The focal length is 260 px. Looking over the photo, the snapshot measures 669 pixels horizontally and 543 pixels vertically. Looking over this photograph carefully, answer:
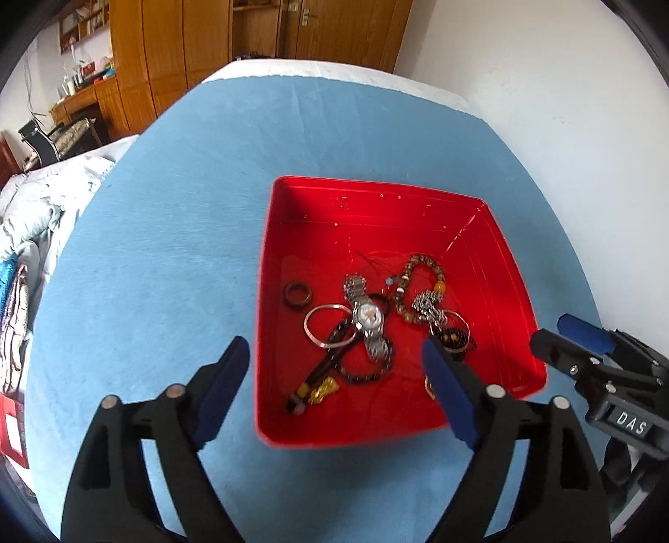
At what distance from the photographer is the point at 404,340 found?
0.240m

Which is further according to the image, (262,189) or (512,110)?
(512,110)

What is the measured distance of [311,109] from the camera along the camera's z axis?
18.25 inches

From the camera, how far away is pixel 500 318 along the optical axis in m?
0.243

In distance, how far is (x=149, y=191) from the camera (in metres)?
0.293

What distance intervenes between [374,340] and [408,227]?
0.158m

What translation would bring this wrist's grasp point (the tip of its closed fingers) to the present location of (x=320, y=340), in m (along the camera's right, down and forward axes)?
(-0.013, 0.025, 0.097)

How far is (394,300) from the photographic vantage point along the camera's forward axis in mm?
256

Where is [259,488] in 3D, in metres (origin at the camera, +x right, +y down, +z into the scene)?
(-0.063, 0.177, 0.149)

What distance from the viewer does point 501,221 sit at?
369 mm

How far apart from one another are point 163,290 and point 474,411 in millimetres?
276

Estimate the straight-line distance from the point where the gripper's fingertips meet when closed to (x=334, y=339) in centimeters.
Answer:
9.7

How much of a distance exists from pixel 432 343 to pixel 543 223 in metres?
0.528

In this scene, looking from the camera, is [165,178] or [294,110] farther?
[294,110]

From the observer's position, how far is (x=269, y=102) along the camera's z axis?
46.6 centimetres

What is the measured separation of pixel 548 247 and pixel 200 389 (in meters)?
0.552

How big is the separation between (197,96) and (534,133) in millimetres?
972

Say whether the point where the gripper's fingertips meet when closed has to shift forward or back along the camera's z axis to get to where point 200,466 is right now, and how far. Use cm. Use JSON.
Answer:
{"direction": "back", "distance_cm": 8.9}

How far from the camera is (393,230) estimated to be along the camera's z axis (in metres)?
0.307

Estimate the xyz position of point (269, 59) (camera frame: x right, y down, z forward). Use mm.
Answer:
(-258, -843, 718)

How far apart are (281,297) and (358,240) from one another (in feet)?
0.367

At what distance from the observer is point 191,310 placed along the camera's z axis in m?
0.221

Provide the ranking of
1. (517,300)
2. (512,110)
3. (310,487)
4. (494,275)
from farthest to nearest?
(512,110)
(494,275)
(517,300)
(310,487)

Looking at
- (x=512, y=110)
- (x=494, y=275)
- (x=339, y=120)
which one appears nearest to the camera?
(x=494, y=275)

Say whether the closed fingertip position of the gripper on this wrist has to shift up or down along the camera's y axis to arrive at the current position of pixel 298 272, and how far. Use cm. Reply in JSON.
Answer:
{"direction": "up", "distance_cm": 3.7}

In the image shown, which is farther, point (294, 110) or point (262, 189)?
point (294, 110)

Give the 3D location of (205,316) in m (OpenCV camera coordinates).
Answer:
(-0.124, 0.041, 0.220)
